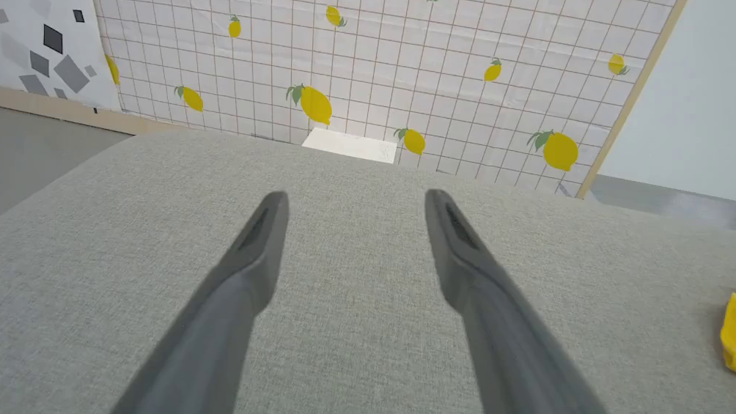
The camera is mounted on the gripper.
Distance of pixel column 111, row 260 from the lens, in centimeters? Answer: 23.0 centimeters
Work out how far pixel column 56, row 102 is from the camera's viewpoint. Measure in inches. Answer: 38.3 inches
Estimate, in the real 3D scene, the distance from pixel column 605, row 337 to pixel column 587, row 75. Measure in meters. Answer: 0.701 meters
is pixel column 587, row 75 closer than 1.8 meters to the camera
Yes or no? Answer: yes
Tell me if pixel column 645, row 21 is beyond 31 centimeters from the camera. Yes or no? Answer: yes
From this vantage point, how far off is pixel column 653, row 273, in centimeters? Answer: 29.3 centimeters
